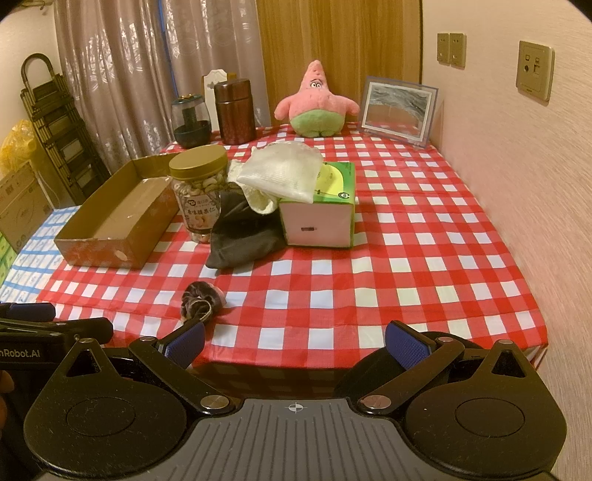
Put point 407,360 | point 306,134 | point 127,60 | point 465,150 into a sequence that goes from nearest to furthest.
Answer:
point 407,360 < point 465,150 < point 306,134 < point 127,60

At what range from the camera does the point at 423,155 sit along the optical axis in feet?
2.020

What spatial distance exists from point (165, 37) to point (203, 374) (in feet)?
6.432

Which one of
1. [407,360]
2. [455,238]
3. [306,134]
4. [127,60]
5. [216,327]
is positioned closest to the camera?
[407,360]

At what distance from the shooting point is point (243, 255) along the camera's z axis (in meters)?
0.370

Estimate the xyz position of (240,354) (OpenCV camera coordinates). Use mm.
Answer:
(-59, 107, 280)

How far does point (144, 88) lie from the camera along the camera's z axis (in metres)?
1.456

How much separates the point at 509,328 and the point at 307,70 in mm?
819

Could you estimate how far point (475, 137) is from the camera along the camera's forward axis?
0.441m

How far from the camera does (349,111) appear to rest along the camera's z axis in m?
0.708

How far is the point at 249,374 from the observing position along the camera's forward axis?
280 millimetres

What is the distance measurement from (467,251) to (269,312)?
30.2cm

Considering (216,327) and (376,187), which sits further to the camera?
(376,187)

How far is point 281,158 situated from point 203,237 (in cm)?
18.6

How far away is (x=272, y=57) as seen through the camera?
0.696 m

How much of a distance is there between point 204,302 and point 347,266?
0.189m

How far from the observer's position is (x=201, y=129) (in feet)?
2.472

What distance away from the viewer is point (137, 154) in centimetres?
182.4

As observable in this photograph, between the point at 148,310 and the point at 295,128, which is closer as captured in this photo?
the point at 148,310

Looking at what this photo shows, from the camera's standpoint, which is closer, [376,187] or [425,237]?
[425,237]

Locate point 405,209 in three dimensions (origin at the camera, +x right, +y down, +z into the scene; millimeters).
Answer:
(191, -78, 448)

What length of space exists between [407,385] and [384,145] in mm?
720

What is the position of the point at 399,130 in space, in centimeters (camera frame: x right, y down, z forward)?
(28.4, -33.9, 66.1)
